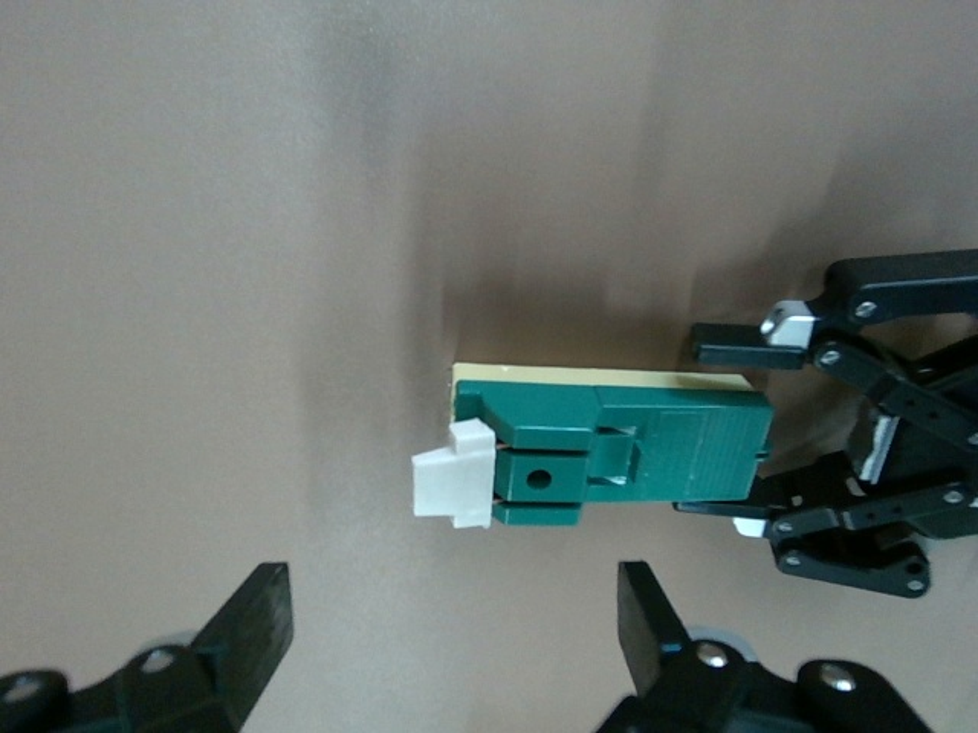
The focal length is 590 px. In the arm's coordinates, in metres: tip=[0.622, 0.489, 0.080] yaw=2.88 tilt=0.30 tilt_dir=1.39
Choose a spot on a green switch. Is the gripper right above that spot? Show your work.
Green switch: pixel (612, 452)
Where the gripper would land: (456, 507)
Offset right in the picture ≈ 0.056 m
Offset up in the picture ≈ 0.008 m
Picture right, in the arm's axes = (cos(yaw), sin(yaw)) = (cos(2.88), sin(2.88)) = (-0.966, 0.259)
Picture up, in the arm's axes = (-sin(yaw), cos(yaw)) = (-0.259, -0.966)
Move = offset right × picture right + offset up × picture up = 0.056 × (-0.966, 0.259) + 0.008 × (-0.259, -0.966) = (-0.056, 0.007) m
New position = tip + move = (0.622, 0.489) + (-0.056, 0.007) = (0.566, 0.496) m
Distance to move = √((-0.056)² + 0.007²) = 0.056 m
Lined up (within 0.02 m)? 0.056 ≥ 0.02, so no
